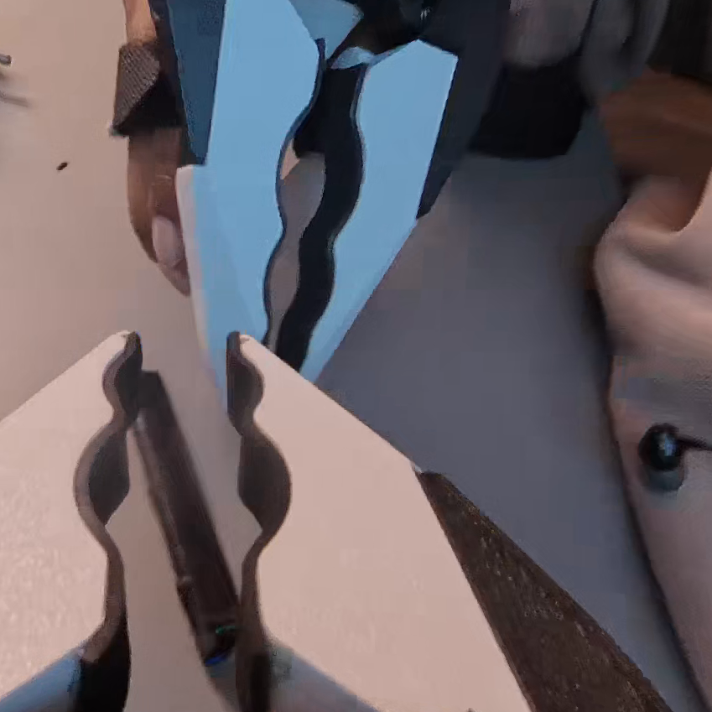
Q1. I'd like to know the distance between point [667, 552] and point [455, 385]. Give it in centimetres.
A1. 8.5 cm

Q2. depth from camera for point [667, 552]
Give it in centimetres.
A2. 23.2 cm

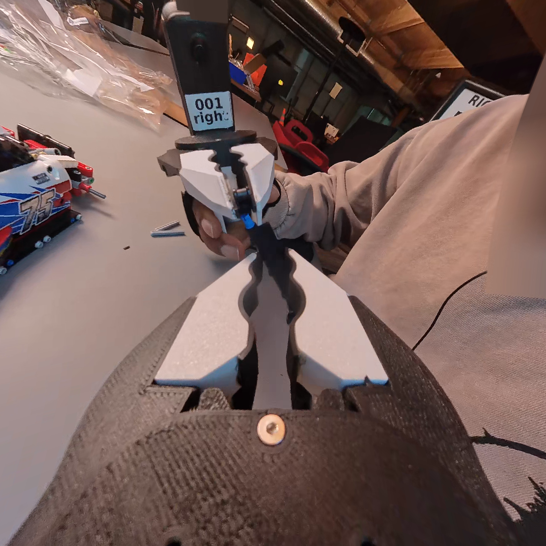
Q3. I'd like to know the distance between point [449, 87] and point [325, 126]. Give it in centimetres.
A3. 259.5 cm

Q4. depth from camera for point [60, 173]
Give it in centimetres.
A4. 18.7 cm

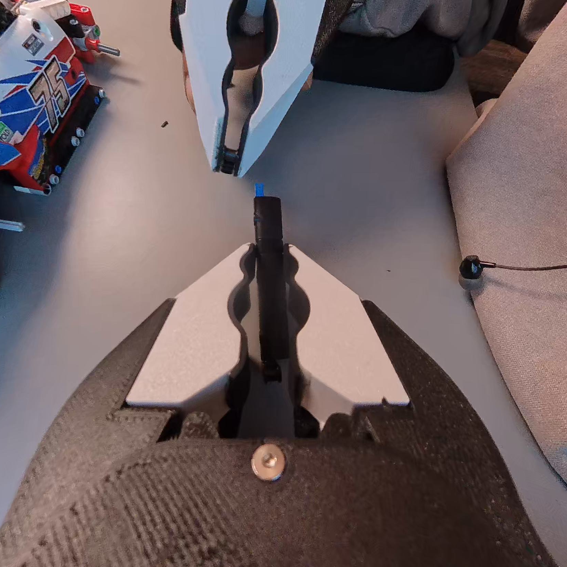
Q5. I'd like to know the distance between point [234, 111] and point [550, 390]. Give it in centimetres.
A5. 26.5 cm

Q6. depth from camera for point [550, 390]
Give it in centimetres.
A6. 15.1 cm

